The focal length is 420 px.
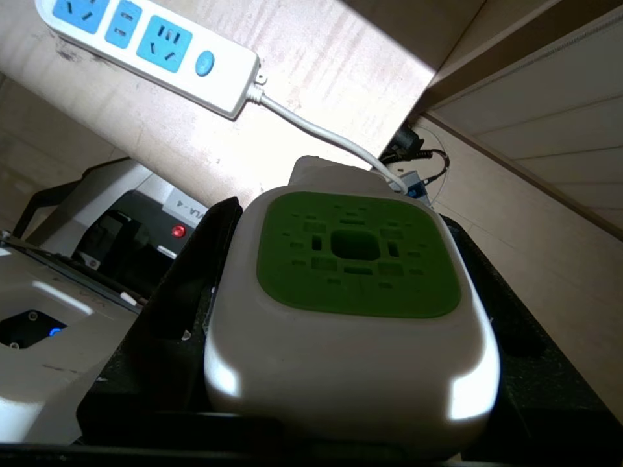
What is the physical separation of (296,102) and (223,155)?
0.254 feet

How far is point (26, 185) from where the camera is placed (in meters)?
1.061

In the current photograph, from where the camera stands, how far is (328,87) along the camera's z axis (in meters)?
0.356

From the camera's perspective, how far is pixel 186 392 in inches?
2.66

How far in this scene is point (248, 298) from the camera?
7.2 centimetres

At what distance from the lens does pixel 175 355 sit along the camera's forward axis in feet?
0.242

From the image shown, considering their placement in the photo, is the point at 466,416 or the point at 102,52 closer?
the point at 466,416

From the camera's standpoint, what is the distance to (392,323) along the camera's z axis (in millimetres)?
70

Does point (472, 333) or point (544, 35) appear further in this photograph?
point (544, 35)

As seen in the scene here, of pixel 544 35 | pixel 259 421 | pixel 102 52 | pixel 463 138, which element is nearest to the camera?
pixel 259 421

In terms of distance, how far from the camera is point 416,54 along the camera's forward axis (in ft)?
1.183

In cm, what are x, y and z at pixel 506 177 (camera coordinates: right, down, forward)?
(53.1, -15.4, 115.8)

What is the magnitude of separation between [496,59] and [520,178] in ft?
3.274

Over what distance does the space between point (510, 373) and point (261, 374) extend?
45 mm

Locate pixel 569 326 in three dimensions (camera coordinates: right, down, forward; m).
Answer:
(0.745, 0.270, 1.225)

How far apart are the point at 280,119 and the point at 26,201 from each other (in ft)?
3.334

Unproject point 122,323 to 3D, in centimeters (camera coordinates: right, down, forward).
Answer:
(-18.7, 8.9, 40.4)

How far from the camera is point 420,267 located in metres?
0.081

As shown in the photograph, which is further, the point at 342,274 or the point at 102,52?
the point at 102,52

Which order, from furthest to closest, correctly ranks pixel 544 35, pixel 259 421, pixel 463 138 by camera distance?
pixel 463 138, pixel 544 35, pixel 259 421

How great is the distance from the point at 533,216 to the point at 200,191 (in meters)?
1.080

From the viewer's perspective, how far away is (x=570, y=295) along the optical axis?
1.212 meters

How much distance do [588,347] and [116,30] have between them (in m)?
1.419
